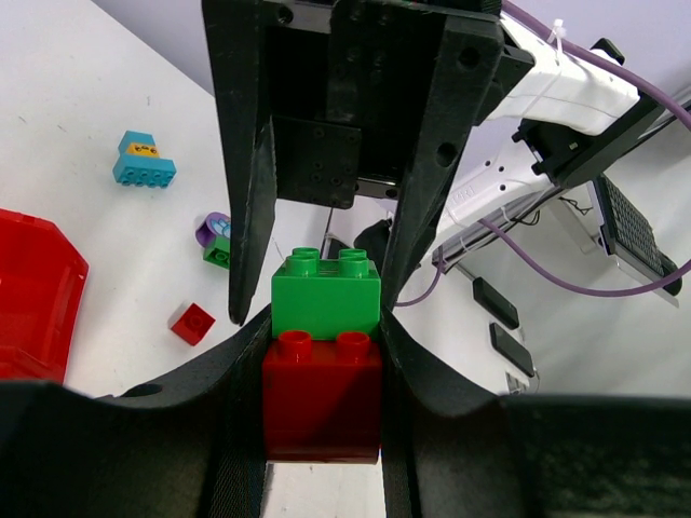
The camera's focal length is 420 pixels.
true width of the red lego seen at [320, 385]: 30 mm
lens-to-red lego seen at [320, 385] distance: 106 mm
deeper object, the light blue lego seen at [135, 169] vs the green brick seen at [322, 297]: the light blue lego
